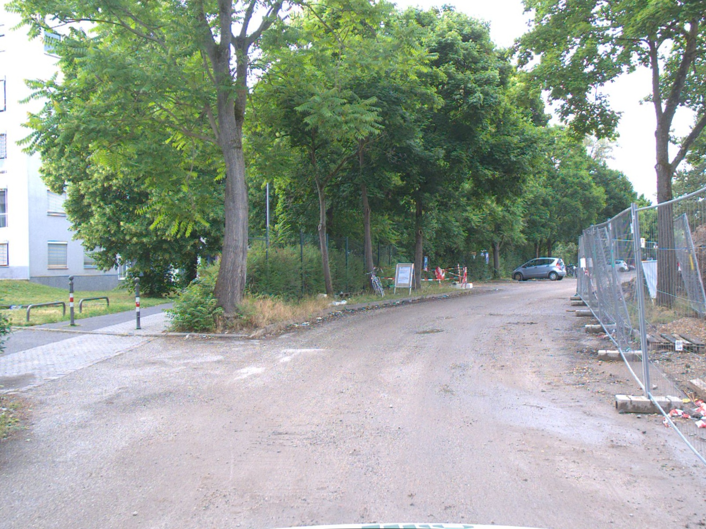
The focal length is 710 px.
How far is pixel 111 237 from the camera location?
29.1 metres

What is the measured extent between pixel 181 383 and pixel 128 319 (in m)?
9.74

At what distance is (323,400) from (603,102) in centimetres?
1353

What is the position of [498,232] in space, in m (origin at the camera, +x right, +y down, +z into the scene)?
(10.49, -2.16, 50.81)

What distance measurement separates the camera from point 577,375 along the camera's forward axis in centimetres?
916

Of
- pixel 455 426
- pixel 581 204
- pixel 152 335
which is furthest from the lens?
pixel 581 204

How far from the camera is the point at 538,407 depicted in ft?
23.8

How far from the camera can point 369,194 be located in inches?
929

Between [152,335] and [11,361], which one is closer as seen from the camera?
[11,361]

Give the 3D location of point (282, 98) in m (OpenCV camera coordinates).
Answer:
(-1.63, -3.64, 16.51)

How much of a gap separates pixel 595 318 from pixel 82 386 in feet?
37.2

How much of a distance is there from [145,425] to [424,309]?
14000 mm

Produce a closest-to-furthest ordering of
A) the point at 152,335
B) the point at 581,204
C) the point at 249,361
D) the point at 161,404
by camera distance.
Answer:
the point at 161,404, the point at 249,361, the point at 152,335, the point at 581,204

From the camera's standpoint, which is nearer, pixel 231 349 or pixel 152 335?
pixel 231 349

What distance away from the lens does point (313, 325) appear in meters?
16.0

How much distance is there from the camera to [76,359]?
37.2ft

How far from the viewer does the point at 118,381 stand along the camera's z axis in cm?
926

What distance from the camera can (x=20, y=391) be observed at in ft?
28.4

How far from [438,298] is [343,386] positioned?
17.5m

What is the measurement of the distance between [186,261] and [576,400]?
1102 inches

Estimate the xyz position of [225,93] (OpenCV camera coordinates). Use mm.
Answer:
(-2557, -3280, 14401)

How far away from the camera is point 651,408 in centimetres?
699
